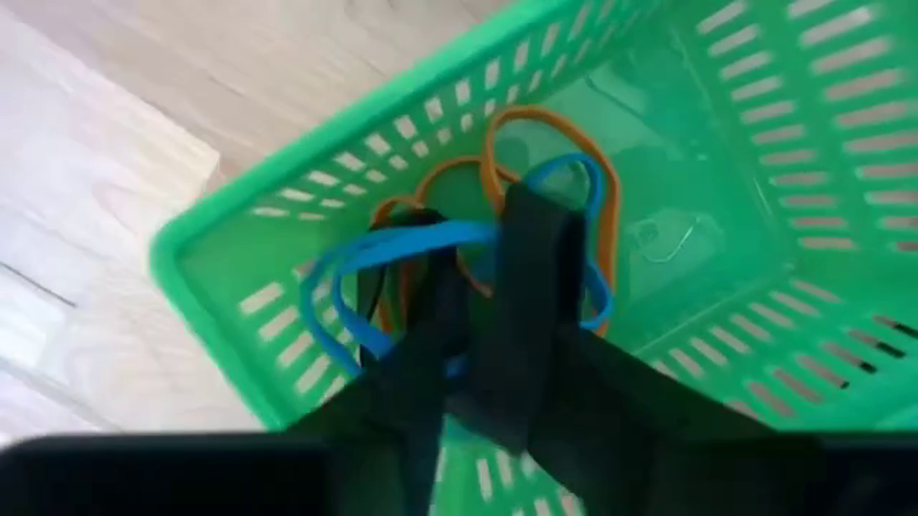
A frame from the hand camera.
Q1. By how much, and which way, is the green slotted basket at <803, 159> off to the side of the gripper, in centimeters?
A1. right 8.3 centimeters

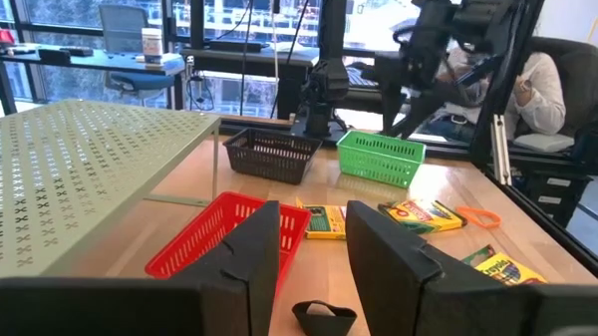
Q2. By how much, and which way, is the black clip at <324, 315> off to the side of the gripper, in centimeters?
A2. right 2.7 centimeters

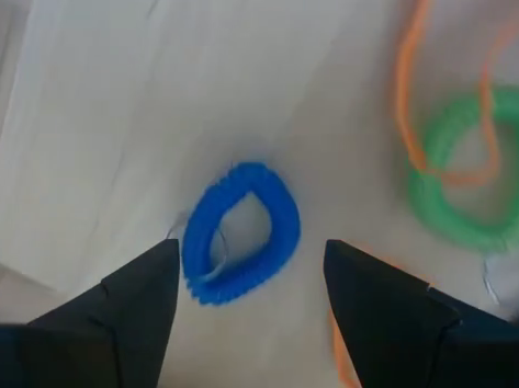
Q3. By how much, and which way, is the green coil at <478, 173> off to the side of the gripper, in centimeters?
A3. right 7.5 centimeters

